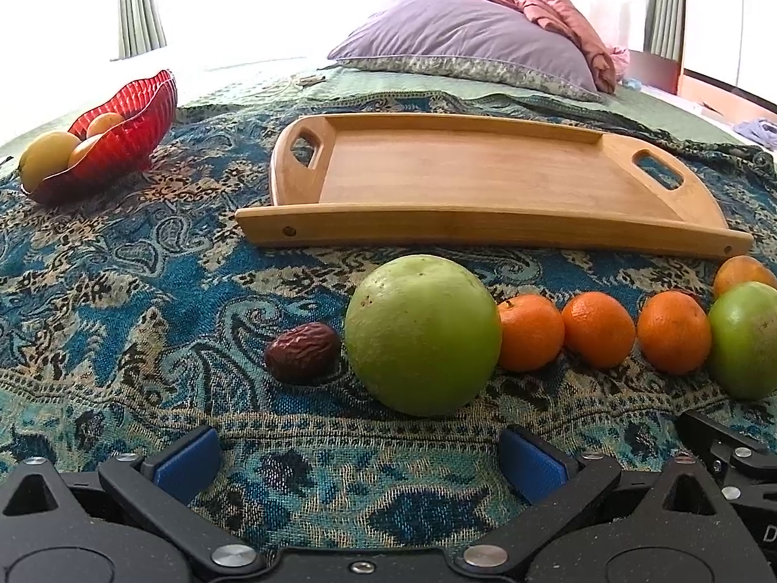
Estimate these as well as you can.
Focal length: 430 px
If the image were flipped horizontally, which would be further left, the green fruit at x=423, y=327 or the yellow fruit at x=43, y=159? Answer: the green fruit
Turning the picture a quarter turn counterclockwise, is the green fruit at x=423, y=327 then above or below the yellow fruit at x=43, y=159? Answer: above
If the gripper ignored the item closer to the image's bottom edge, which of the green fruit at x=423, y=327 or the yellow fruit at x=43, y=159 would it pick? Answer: the yellow fruit
